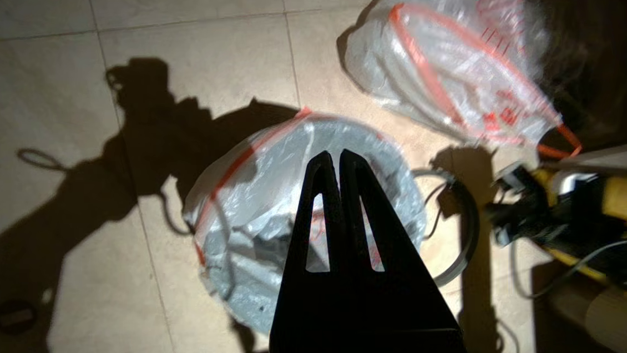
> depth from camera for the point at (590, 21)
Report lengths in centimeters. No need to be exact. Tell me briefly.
Measured from the camera, the point at (590, 21) is 66 centimeters away.
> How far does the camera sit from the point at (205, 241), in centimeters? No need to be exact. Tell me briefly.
Seen from the camera, the point at (205, 241) lies at a depth of 35 centimeters.
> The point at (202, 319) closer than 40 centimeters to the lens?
nope
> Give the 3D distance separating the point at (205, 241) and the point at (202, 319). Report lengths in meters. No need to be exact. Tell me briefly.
The real-world distance between the point at (205, 241) and the point at (202, 319) is approximately 0.36 meters.
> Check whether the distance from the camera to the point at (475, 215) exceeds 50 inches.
nope
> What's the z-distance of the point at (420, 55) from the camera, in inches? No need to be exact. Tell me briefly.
The point at (420, 55) sits 22 inches from the camera.
